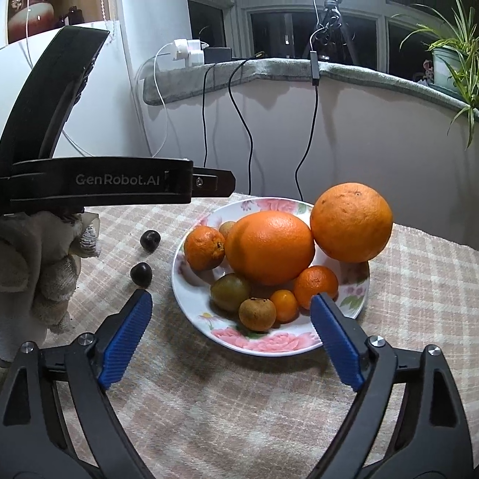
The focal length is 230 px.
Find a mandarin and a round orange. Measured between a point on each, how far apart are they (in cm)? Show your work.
Mandarin: at (204, 248), depth ≈ 18.7 cm
Round orange: at (352, 222), depth ≈ 14.6 cm
Gap across the image ≈ 11.0 cm
Depth gap = 18.7 - 14.6 = 4.1 cm
Distance = √(gap across the image² + depth gap²) = √(11.0² + 4.1²) = 11.7 cm
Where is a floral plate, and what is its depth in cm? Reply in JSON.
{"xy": [266, 345], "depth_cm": 14.1}
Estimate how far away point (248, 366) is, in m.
0.16
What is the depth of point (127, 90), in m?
0.46
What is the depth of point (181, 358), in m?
0.16
